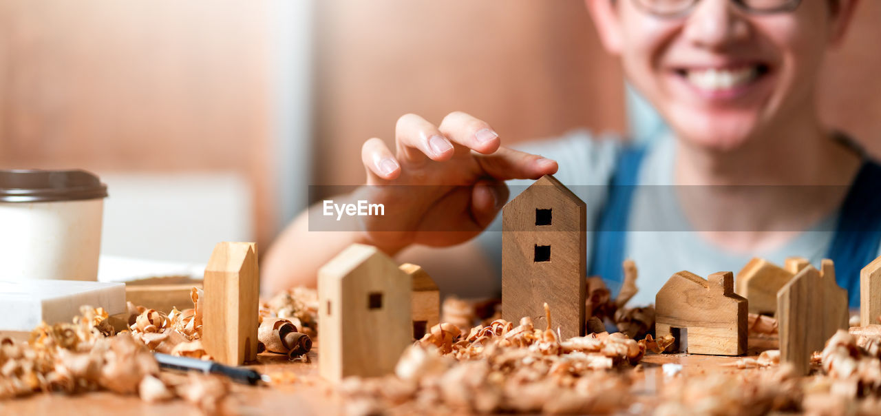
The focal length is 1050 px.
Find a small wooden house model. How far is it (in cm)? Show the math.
Location: (545, 257)
Edge pixels: (542, 177), (565, 337)
Size in pixels = √((565 - 542)² + (337 - 177)²) = 162 px
Physical size ≈ 10.0 cm
Distance = focal length · physical size / size in pixels = 1050 · 10.0 / 162 = 64.8 cm
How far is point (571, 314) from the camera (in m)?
0.645
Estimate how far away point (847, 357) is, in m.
0.577
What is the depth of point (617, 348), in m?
0.618
